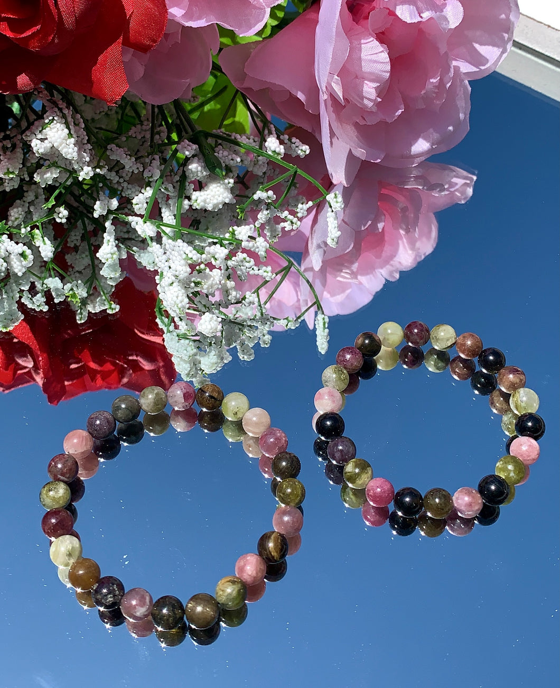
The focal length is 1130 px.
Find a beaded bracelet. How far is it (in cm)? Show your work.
Pixel: (132, 431)
Edge pixels: (159, 640), (187, 384)
Size in pixels = sqrt((187 - 159)^2 + (640 - 384)^2) = 258 px
Real size ≈ 7.0 cm
Depth = focal length * real size / size in pixels = 1130 * 7.0 / 258 = 30.7 cm
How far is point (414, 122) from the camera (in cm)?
29.5
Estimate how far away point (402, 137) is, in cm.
29.5
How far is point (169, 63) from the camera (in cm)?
25.2
